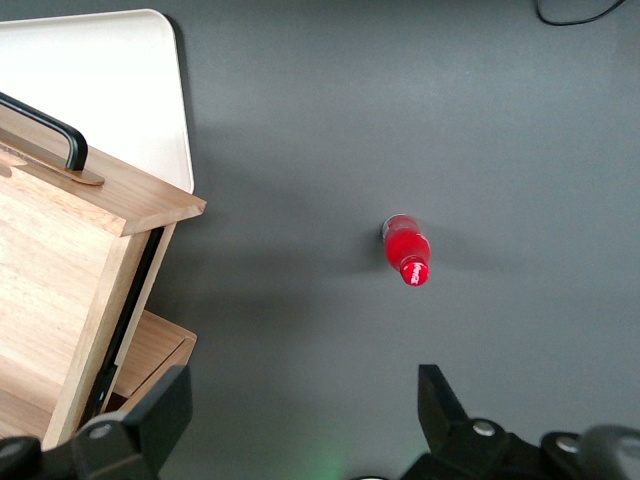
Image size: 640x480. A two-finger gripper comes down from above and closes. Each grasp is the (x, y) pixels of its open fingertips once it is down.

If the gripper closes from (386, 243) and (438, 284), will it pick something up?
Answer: Yes

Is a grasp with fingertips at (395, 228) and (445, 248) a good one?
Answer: No

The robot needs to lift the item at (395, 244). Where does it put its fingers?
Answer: [[387, 268], [433, 250]]

